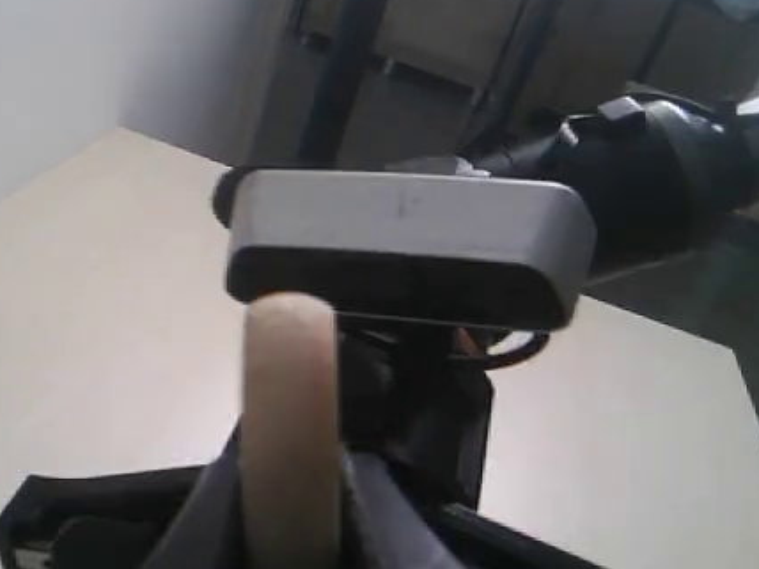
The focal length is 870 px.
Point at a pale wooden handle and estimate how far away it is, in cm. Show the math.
Location: (289, 419)
Endpoints: (243, 523), (341, 523)
Size in pixels = 341 - 243 = 98 px
Physical size ≈ 1.0 cm
Depth = focal length · physical size / size in pixels = 870 · 1.0 / 98 = 8.9 cm
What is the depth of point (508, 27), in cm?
306.5
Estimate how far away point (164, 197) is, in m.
0.83
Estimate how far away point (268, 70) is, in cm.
141.4
